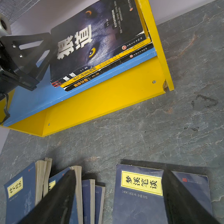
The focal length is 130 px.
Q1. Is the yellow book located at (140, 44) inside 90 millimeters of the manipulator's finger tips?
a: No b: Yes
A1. a

